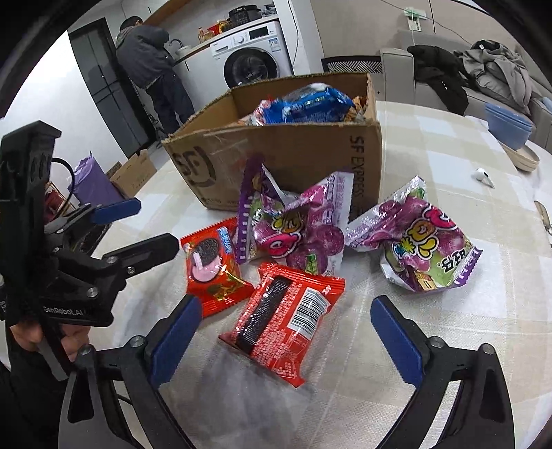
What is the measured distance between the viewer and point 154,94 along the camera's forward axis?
4.151 feet

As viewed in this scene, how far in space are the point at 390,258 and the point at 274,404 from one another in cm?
13.8

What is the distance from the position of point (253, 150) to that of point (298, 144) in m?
0.038

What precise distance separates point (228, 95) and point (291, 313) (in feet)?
1.016

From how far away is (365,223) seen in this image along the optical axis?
157 mm

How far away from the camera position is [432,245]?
13.5 centimetres

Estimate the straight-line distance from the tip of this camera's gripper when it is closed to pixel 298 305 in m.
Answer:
0.010

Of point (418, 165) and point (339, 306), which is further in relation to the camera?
point (418, 165)

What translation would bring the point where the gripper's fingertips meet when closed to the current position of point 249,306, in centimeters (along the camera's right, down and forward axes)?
(-2.6, 1.0, 0.9)

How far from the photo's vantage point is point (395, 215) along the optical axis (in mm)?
140

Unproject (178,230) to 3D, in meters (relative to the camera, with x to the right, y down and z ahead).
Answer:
(-0.143, -0.010, 0.253)

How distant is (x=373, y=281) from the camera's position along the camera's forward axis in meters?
0.157

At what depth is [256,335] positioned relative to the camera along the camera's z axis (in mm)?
122

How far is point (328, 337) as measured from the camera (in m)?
0.140

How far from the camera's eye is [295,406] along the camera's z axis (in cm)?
11.3

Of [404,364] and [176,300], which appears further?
[176,300]

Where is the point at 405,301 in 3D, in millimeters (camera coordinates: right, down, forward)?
(92, 48, 140)

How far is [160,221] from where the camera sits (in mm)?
279

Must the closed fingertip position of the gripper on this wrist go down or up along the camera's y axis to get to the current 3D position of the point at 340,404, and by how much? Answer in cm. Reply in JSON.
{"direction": "down", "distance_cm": 7.6}

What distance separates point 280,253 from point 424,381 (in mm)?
135

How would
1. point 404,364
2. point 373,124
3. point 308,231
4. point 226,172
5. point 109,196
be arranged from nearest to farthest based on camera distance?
point 404,364 < point 373,124 < point 308,231 < point 226,172 < point 109,196

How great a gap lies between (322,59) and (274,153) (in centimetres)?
216.3

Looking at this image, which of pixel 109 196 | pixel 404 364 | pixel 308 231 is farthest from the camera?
pixel 109 196

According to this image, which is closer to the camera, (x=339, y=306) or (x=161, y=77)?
(x=339, y=306)

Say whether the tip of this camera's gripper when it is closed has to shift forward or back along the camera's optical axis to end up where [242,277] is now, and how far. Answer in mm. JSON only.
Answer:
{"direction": "forward", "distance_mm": 60}

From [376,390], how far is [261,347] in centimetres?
8.6

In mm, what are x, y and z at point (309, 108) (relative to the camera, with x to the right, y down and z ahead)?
(18, -101, 142)
